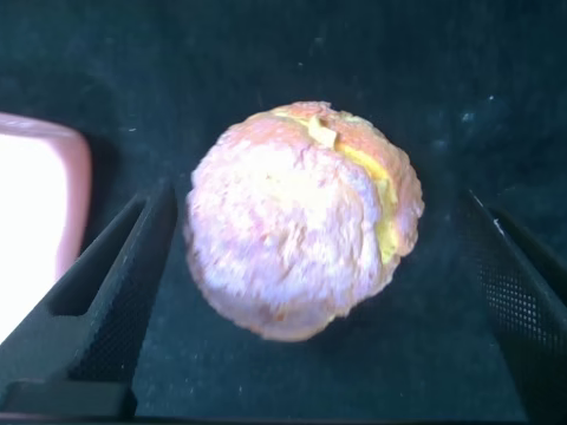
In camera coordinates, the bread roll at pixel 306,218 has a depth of 9.3cm.
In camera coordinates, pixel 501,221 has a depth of 10.6cm.
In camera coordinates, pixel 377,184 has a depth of 10.6cm.
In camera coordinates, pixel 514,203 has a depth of 14.8cm.
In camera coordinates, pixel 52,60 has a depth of 12.9cm.
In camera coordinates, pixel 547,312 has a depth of 8.1cm.
